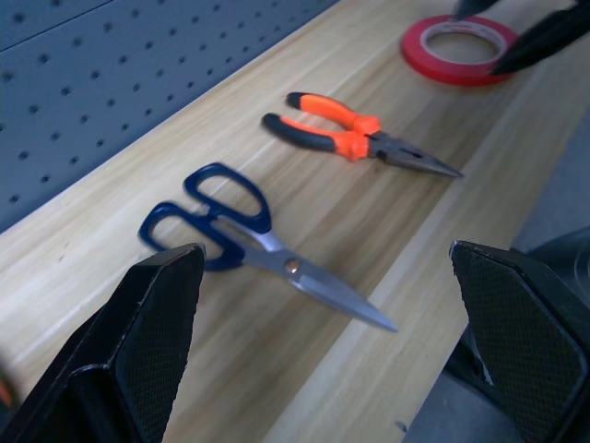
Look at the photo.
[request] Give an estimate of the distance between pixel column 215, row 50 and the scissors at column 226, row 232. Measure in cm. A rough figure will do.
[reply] 19 cm
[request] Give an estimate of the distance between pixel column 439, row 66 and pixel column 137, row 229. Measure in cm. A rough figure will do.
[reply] 30 cm
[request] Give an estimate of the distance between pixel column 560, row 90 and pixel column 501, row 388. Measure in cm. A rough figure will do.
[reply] 35 cm
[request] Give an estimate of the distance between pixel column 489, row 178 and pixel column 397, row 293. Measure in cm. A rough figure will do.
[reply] 12 cm
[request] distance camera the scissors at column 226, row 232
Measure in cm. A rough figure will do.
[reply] 25 cm
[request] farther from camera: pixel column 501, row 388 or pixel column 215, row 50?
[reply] pixel column 215, row 50
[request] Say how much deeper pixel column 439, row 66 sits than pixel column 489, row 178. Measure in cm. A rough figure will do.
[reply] 7 cm
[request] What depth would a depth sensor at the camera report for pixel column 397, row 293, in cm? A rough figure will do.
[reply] 22 cm
